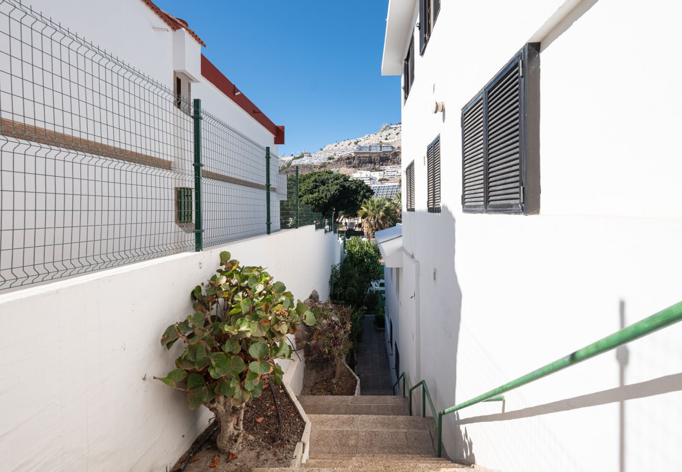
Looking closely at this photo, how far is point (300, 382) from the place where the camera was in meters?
8.73

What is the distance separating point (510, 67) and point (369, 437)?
4742 millimetres

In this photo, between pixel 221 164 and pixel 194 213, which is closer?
pixel 194 213

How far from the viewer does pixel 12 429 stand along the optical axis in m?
1.77

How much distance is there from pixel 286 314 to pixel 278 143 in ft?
42.8

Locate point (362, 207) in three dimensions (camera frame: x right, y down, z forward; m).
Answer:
(1.75, -2.32, 30.66)

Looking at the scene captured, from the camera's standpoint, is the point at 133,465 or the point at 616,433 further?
the point at 133,465

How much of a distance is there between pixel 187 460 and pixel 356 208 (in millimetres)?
38476

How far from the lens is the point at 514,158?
2.69 metres

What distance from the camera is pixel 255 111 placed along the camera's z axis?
41.5ft

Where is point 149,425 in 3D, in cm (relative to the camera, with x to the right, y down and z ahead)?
(-149, 147, 289)

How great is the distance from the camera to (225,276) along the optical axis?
3678mm

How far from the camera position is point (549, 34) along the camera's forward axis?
2.25 metres

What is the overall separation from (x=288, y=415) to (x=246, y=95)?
10033 mm

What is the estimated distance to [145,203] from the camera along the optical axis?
4828 mm

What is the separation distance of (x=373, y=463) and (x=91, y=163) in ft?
14.8

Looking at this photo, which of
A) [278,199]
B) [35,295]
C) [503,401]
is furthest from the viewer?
[278,199]

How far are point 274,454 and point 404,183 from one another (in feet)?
26.8

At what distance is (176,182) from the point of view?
424 cm

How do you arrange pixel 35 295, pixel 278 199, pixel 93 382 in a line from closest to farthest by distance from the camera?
pixel 35 295 < pixel 93 382 < pixel 278 199

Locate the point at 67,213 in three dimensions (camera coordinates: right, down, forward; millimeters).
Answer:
(-3043, -248, 4133)

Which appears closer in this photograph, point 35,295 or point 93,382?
point 35,295

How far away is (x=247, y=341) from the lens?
3189mm
